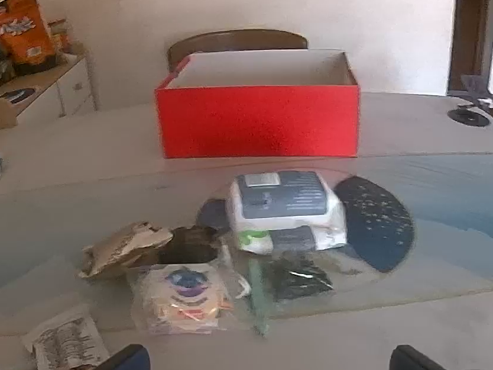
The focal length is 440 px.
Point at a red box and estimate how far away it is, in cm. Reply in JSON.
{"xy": [289, 100], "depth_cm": 56.0}
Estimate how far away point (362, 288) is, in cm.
39.9
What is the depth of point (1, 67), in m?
1.056
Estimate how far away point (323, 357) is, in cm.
33.8
